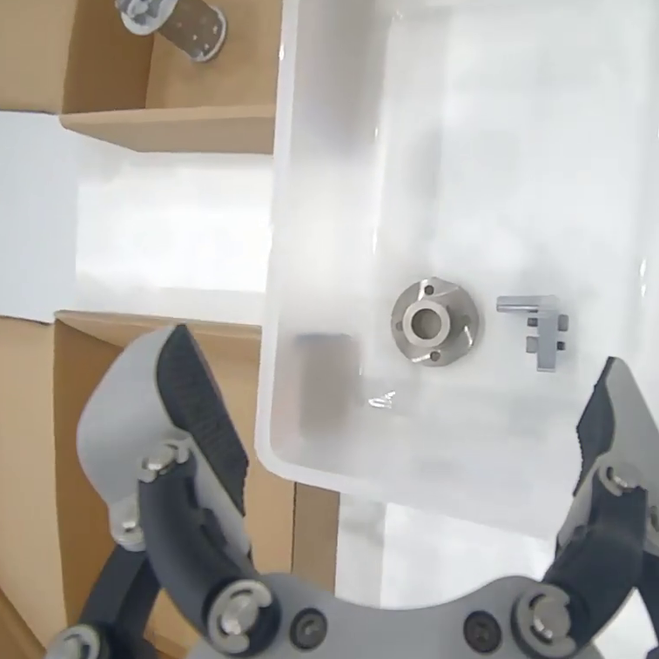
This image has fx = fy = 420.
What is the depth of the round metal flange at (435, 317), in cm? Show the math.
True size ~ 5.4 cm
Opposite edges: (435, 278), (435, 366)
Size in the image = 366 - 278 = 88 px
Depth = focal length * true size / size in the image = 420 * 5.4 / 88 = 25.8 cm
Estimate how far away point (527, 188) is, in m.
0.242
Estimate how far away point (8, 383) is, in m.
0.345
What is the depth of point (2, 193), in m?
1.217
